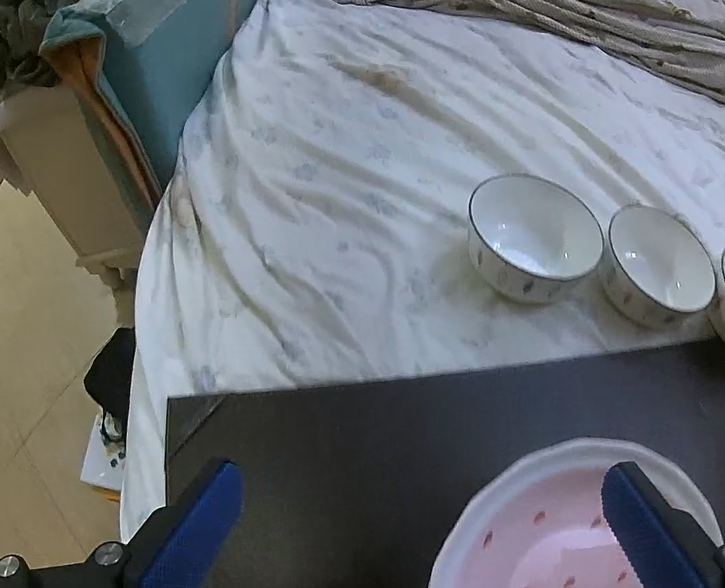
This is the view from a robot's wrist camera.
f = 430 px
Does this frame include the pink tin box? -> nope
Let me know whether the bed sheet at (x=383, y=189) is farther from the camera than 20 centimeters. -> yep
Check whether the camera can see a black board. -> yep
